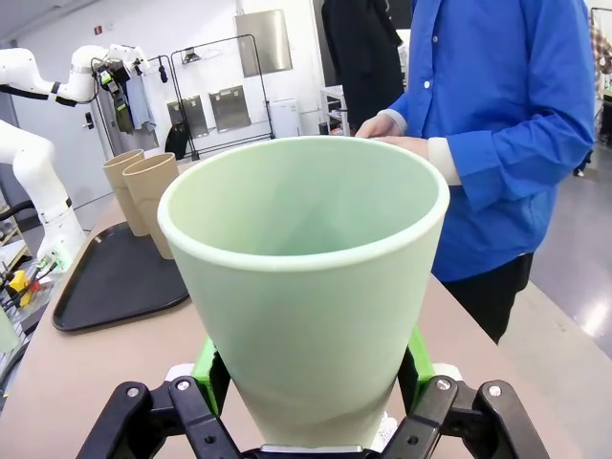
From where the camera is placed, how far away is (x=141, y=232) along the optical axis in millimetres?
634

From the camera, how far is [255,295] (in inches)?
2.75

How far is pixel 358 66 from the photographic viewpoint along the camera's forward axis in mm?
2027

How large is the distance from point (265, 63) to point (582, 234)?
376.5 centimetres

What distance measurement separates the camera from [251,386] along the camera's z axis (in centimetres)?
10.1

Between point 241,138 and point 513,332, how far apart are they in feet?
12.387

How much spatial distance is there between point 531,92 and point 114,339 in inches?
26.70

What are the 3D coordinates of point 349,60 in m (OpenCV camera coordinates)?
(0.271, -1.199, 2.065)

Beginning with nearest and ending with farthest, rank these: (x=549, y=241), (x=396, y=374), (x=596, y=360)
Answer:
(x=396, y=374) → (x=596, y=360) → (x=549, y=241)

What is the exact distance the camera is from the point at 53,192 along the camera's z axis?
77.8cm

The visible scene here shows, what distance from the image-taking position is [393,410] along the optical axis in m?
0.270

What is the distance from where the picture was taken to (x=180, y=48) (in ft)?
11.282

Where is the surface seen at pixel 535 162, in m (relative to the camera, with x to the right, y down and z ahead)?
(0.322, -0.114, 0.409)

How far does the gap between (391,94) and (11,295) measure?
7.424 feet

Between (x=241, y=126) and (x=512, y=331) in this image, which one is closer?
(x=512, y=331)

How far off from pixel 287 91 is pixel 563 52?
4127 millimetres

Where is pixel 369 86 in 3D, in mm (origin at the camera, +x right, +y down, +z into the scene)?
(399, -1019, 2090)

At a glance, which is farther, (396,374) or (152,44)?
(152,44)

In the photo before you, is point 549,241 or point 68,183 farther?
point 68,183

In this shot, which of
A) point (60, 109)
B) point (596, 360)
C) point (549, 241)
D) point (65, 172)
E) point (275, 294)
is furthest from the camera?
point (65, 172)

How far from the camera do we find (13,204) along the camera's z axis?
3.677 m

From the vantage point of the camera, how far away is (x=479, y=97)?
0.455m

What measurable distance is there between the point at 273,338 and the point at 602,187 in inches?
136.54
